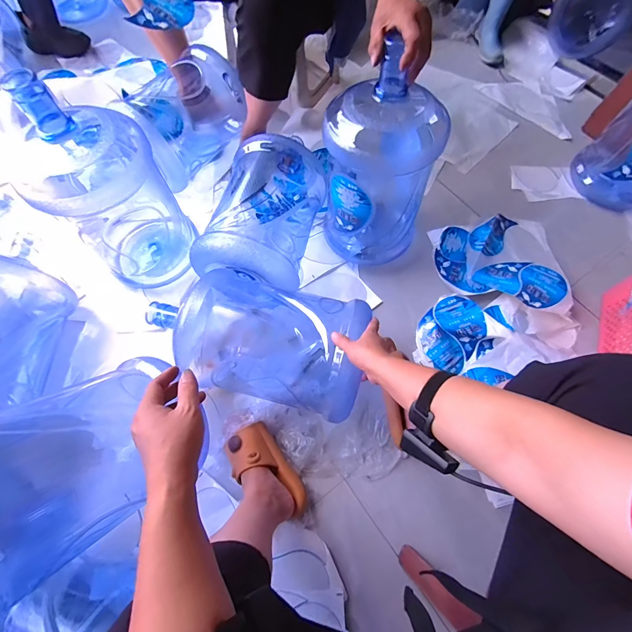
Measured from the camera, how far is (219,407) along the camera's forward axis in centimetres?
77.1

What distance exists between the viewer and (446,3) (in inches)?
50.31

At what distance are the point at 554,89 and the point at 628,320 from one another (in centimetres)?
99.6

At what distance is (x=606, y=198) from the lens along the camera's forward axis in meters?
1.04

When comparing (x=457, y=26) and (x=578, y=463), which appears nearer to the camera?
(x=578, y=463)

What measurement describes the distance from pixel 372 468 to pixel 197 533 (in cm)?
53.1

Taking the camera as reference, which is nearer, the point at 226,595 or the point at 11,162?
the point at 226,595

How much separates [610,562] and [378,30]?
0.74m

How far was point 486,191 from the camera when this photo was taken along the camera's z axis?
1038mm

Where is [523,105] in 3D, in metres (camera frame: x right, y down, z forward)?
(0.771, -0.783, 1.195)

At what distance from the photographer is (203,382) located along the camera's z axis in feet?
2.50

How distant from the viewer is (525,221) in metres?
1.01

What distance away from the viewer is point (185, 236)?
0.91 m

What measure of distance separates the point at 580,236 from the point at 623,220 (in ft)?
0.47

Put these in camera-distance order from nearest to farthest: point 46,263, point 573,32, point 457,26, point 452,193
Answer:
point 46,263, point 452,193, point 573,32, point 457,26

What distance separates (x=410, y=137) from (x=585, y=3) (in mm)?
975

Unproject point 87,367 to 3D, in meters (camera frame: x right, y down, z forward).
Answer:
(-0.594, 0.134, 0.834)

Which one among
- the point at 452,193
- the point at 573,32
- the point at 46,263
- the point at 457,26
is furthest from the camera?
the point at 457,26

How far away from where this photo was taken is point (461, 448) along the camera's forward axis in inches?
13.50

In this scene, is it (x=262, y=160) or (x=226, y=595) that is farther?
(x=262, y=160)

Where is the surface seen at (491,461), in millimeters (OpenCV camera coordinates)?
(170, 141, 312)

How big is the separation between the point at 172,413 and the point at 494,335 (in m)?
0.77

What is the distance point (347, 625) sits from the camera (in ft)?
2.03
